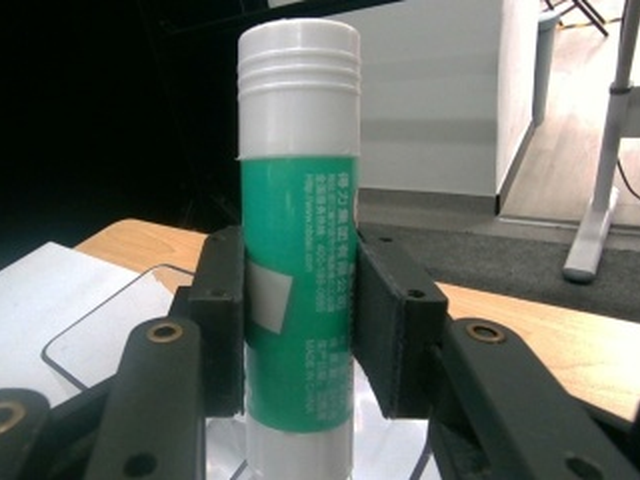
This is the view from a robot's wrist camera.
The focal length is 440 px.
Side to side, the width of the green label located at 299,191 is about 2.1 centimetres.
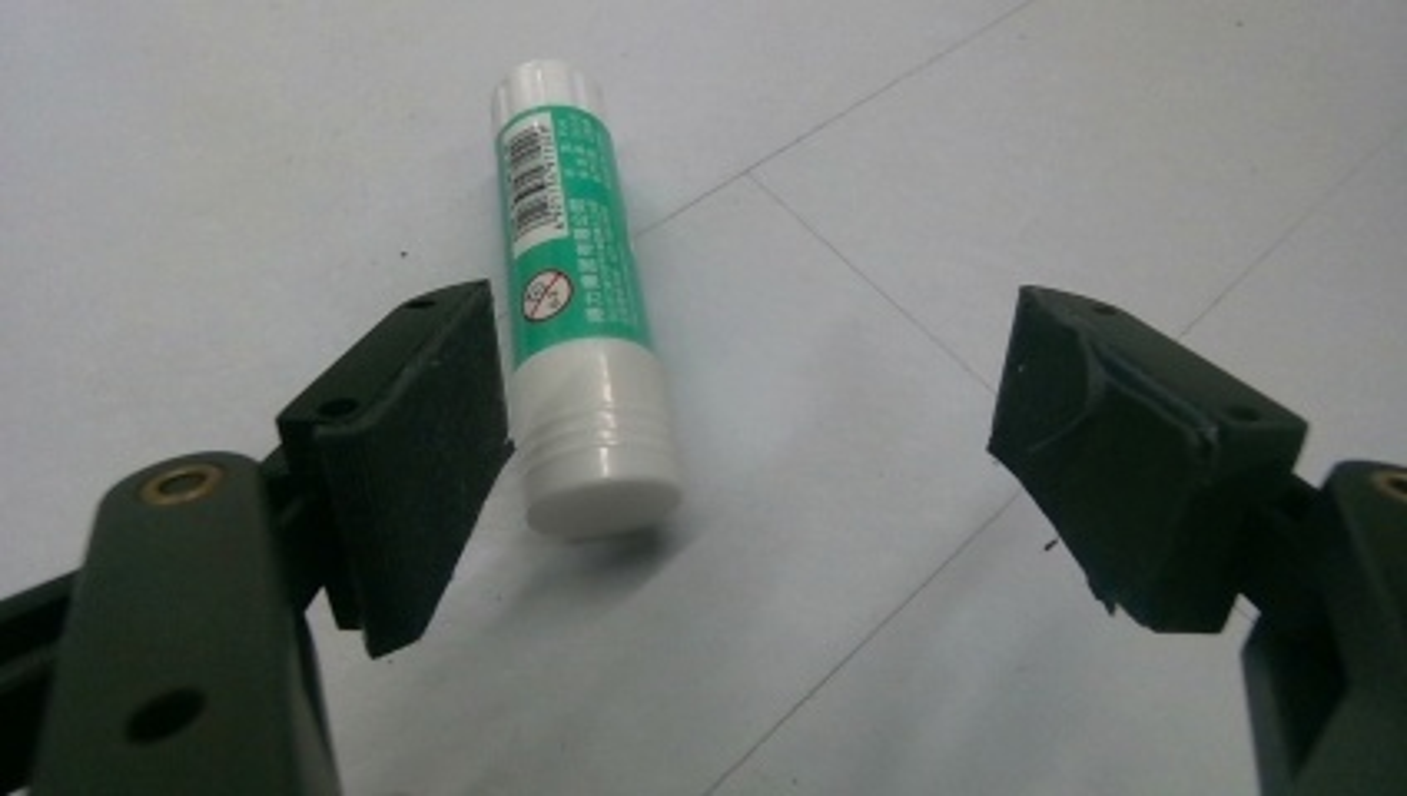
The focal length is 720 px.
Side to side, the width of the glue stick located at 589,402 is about 2.2 centimetres.
